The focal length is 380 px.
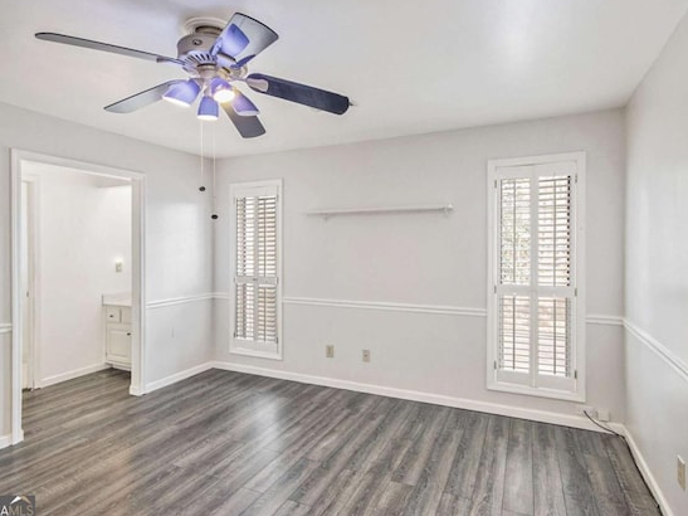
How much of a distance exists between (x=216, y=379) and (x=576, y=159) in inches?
165

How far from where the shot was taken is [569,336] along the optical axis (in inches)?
123

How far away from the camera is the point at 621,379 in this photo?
2.96 metres

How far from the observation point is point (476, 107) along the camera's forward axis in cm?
295

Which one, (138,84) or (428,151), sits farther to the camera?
(428,151)

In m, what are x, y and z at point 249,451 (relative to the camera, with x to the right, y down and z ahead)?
(-0.68, 1.39, 2.82)

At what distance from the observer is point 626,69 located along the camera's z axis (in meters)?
2.27

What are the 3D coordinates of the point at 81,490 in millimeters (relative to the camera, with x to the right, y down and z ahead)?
(-1583, 1401, 2402)

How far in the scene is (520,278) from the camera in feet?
10.7

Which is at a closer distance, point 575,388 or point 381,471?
point 381,471

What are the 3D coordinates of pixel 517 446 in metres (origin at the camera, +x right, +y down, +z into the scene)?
(1.29, 1.39, 2.82)

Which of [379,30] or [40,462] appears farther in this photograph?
[40,462]

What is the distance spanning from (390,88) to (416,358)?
2430 millimetres

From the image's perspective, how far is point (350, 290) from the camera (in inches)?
160

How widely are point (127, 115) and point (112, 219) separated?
2175 millimetres

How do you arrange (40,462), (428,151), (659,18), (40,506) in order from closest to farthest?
(659,18) < (40,506) < (40,462) < (428,151)

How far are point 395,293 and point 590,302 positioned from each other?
1.67m

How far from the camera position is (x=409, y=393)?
12.3 feet

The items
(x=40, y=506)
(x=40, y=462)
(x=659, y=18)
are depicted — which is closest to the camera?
(x=659, y=18)

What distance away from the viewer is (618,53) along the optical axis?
208cm

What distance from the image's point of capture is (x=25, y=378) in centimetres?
419

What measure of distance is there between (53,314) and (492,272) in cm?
461

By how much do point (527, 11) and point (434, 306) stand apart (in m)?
2.48
